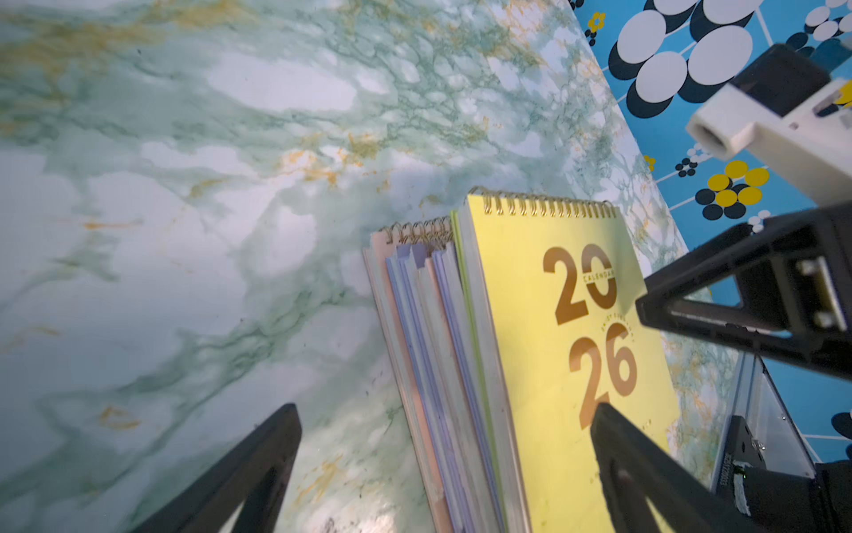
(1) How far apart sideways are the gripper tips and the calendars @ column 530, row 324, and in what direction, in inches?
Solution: right by 1.6 inches
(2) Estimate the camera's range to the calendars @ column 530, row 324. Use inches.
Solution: 5.3 inches
